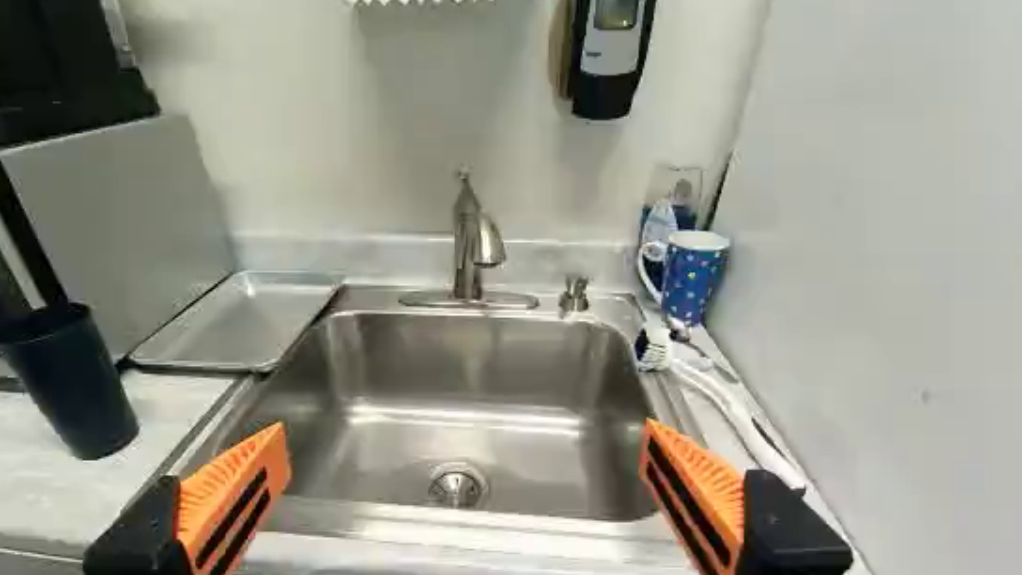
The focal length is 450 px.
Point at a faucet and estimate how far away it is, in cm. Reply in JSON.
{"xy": [478, 248], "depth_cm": 75.1}
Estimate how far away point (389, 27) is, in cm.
71.9
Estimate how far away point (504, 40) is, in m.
0.715
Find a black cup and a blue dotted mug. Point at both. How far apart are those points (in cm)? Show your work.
Black cup: pixel (57, 352), depth ≈ 45.1 cm
Blue dotted mug: pixel (696, 258), depth ≈ 67.5 cm
Gap across the image ≈ 77.6 cm
Depth gap = 67.5 - 45.1 = 22.4 cm
Straight-line distance = √(gap across the image² + depth gap²) = √(77.6² + 22.4²) = 80.8 cm
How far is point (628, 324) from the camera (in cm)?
76.3
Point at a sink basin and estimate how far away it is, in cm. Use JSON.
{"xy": [433, 408], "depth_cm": 86.9}
